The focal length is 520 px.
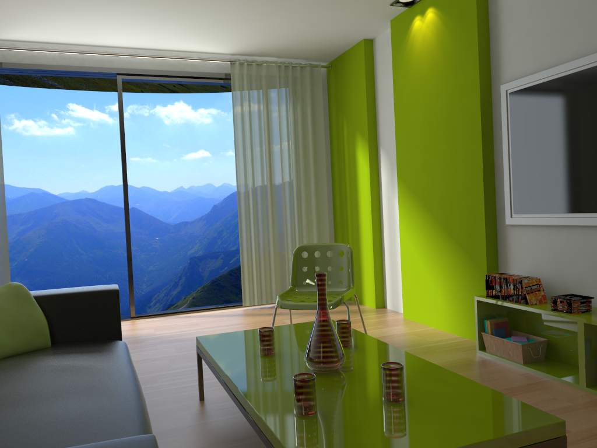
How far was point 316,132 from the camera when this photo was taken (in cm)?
568

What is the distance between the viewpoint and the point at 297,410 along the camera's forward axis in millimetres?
1666

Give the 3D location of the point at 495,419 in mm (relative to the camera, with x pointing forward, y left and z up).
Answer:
(1560, -595, -590)

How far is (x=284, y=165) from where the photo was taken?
219 inches

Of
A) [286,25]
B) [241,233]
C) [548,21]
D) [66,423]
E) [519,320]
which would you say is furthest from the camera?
[241,233]

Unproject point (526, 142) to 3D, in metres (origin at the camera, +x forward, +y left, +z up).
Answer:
(3.28, -1.44, 0.52)

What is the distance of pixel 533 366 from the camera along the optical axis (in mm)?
3041

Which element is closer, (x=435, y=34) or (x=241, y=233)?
(x=435, y=34)

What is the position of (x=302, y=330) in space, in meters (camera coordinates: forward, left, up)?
(2.84, -0.02, -0.58)

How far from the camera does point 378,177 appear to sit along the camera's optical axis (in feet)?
16.7

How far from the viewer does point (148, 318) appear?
5.18 meters

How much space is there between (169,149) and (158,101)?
3.48 ft

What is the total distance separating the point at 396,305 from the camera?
4912 millimetres

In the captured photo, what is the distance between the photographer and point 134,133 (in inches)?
435

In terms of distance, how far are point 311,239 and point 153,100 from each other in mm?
6970

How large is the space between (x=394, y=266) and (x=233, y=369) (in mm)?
2971

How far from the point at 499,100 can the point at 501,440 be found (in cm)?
265

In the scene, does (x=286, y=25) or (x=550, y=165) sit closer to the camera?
(x=550, y=165)

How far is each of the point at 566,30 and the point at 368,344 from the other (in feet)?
7.04

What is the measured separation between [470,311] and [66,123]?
30.8 feet

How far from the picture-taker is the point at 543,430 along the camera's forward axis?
1501 millimetres

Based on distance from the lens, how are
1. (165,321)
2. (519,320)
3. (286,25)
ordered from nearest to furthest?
(519,320)
(286,25)
(165,321)

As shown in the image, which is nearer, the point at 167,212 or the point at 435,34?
the point at 435,34
